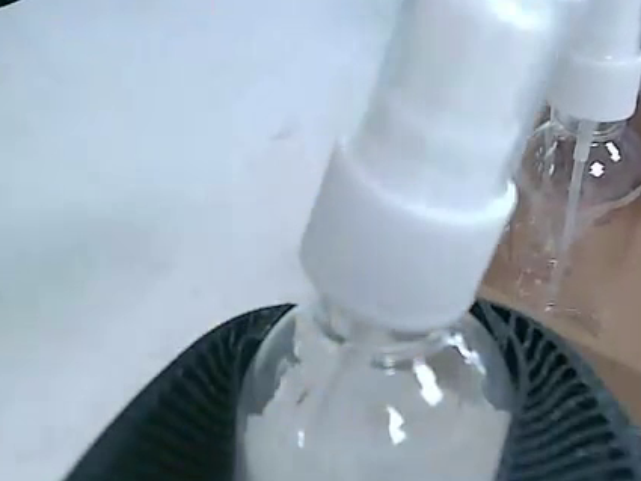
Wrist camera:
Input: Report the depth value at the spot at <77, 404>. [centimeters]
Output: Its depth is about 27.6 cm.
Input: How far back from the lens is the capped bottle near <392, 451> (centimeters)?
Output: Maybe 9.6 cm.
Input: Please tell me the depth of the spot at <189, 136> as seen from the camera. [centimeters]
Output: About 42.8 cm from the camera.
Input: Distance of the spot at <106, 178> from the lens (centimeters)?
Output: The depth is 40.1 cm.
Input: what is distance of the spot at <427, 88> to the camera
[centimeters]
Output: Somewhere near 7.3 cm.
Input: The spot at <213, 94> or the spot at <154, 287>, farther from camera?
Output: The spot at <213, 94> is farther.
Input: Please tell me the depth of the spot at <174, 264> as seen from the camera. [centimeters]
Output: It's about 33.4 cm away.
Input: Distance from the spot at <154, 287> to the capped bottle near <392, 451> (centimeters)?
Output: They're about 24.3 cm apart.
